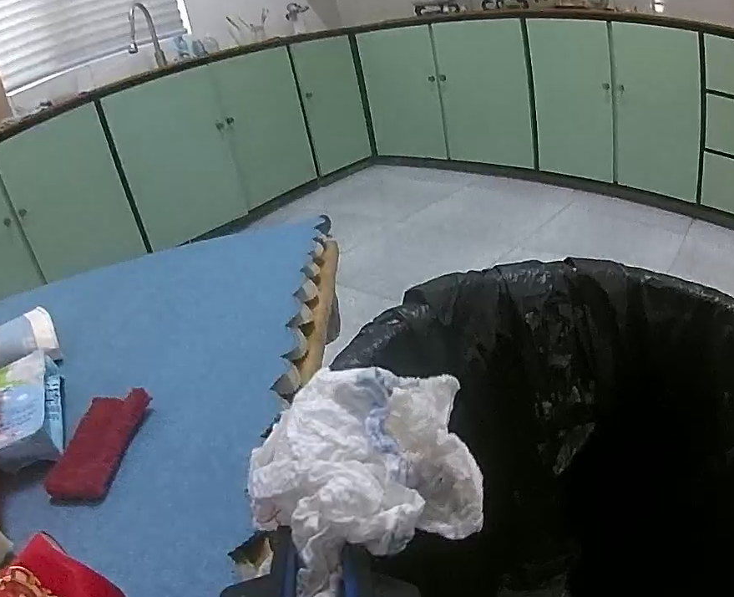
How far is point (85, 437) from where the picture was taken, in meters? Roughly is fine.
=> 0.28
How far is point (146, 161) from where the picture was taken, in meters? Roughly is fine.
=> 1.82
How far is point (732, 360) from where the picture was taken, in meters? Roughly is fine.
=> 0.28
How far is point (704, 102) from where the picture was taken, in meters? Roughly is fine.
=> 1.51
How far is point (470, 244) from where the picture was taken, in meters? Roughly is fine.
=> 1.70
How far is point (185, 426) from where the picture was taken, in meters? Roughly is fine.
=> 0.28
